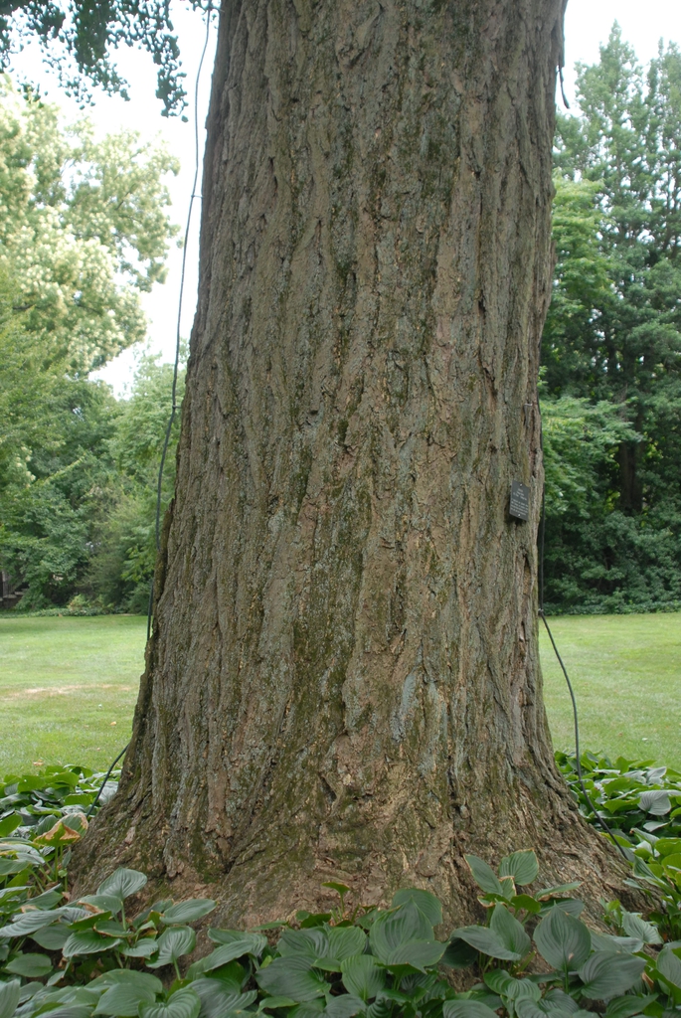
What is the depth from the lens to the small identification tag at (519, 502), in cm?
515.0
